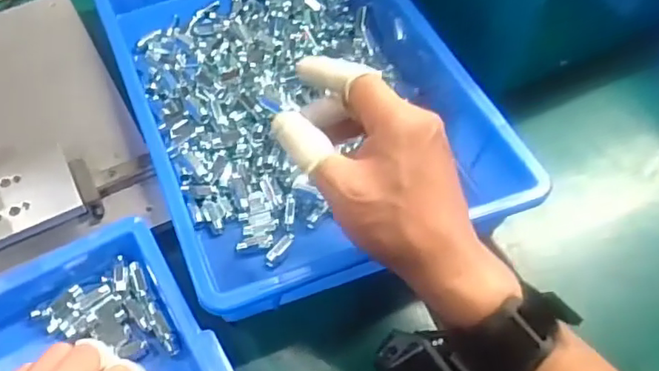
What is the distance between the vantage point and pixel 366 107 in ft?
1.133

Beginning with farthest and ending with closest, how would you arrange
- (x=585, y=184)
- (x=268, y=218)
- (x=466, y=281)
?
(x=585, y=184)
(x=268, y=218)
(x=466, y=281)

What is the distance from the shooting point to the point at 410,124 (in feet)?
1.091

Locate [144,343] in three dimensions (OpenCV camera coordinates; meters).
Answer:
(-0.128, 0.109, 0.382)

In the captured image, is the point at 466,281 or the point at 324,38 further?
the point at 324,38

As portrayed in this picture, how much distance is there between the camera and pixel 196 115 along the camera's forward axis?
45.4 centimetres

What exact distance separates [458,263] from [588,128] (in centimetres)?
24.4

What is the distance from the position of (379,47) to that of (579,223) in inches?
8.64

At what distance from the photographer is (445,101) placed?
0.480 meters

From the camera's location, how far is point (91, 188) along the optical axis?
0.402 meters

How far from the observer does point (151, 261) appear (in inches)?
15.01

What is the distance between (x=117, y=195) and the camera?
42.5cm

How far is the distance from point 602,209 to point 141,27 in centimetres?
43.1

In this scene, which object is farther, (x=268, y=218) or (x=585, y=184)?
(x=585, y=184)

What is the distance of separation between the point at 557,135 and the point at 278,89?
235mm

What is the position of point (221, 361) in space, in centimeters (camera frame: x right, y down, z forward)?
(-6.8, 10.8, 35.1)

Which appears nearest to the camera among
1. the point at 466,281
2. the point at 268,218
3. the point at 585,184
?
the point at 466,281

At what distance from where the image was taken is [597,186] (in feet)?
1.691

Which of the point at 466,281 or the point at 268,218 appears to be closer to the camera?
the point at 466,281

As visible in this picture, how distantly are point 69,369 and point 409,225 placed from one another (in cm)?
20.4

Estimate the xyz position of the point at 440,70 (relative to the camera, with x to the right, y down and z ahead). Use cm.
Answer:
(8.0, -8.8, 47.8)

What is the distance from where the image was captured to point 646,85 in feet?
1.877

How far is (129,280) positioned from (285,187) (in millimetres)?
137
